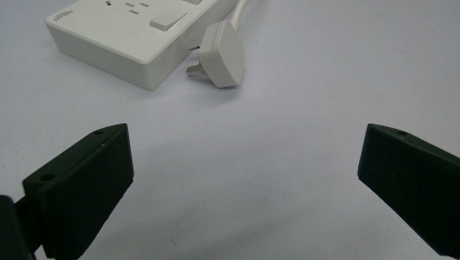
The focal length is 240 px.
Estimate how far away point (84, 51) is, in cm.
16.4
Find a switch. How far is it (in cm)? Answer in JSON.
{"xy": [163, 22], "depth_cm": 16.7}
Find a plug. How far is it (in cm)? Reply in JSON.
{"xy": [220, 51], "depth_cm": 14.5}
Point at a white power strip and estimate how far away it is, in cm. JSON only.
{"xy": [132, 37], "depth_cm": 15.9}
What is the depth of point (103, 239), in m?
0.109
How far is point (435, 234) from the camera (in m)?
0.065
